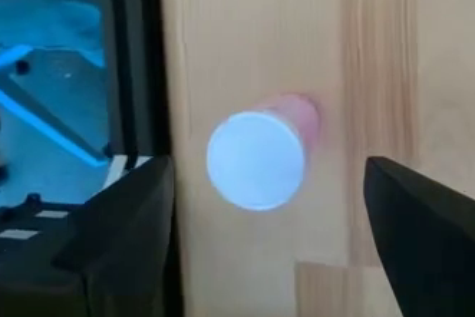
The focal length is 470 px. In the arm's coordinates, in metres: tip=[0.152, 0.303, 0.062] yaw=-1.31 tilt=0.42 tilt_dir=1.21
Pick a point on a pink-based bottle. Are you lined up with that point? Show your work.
Pink-based bottle: pixel (260, 152)
Going straight down, the gripper lands at: (290, 157)
Offset right in the image ≈ -0.007 m
Offset up in the image ≈ 0.001 m
Image right, in the arm's axes = (cos(yaw), sin(yaw)) = (cos(-1.31), sin(-1.31)) = (0.258, -0.966)
Image up, in the arm's axes = (-sin(yaw), cos(yaw)) = (0.966, 0.258)
Move = offset right · image right + offset up · image up = -0.007 · (0.258, -0.966) + 0.001 · (0.966, 0.258) = (-0.001, 0.007) m
New position = tip + move = (0.152, 0.303) + (-0.001, 0.007) = (0.151, 0.310) m
Length of the move = √((-0.001)² + 0.007²) = 0.007 m
Lined up (within 0.02 m)? 0.007 < 0.02, so yes
